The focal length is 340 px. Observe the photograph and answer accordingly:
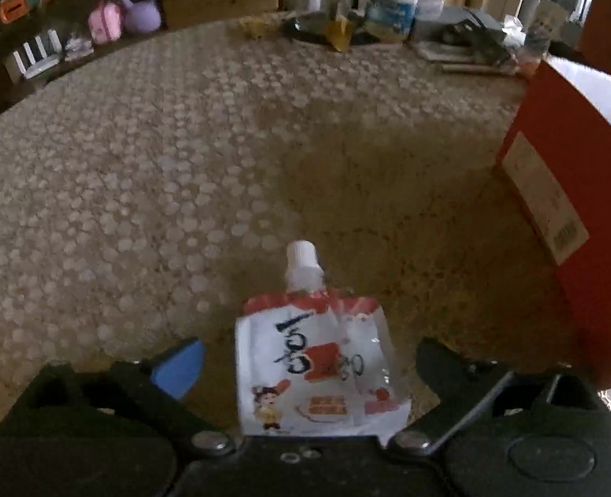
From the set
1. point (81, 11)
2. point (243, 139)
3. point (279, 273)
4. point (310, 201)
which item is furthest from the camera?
point (81, 11)

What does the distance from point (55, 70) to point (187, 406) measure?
1758mm

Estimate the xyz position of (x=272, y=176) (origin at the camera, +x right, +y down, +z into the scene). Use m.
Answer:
(-0.024, -0.051, 0.241)

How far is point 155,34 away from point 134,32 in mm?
105

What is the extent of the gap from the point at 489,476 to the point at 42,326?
246mm

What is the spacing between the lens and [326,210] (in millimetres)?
224

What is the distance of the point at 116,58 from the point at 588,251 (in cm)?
56.7

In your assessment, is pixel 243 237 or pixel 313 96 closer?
pixel 243 237

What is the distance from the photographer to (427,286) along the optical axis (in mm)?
193

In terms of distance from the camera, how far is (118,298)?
0.617ft

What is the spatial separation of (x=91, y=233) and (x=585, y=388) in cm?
28.1

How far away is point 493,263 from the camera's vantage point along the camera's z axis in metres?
0.202

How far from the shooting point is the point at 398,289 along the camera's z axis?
19.2cm

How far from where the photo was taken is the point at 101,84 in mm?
340

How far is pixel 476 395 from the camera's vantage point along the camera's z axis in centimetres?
7.2

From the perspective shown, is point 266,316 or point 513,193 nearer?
point 266,316

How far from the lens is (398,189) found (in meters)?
0.235

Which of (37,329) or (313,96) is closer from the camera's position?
(37,329)

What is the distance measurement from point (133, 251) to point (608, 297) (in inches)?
11.92

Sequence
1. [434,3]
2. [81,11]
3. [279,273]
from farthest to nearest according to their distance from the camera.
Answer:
[81,11] > [434,3] > [279,273]

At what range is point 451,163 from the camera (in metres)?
0.252

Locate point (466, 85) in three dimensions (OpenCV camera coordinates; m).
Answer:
(0.181, -0.188, 0.330)

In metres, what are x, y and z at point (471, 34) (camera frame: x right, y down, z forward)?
(0.217, -0.288, 0.355)
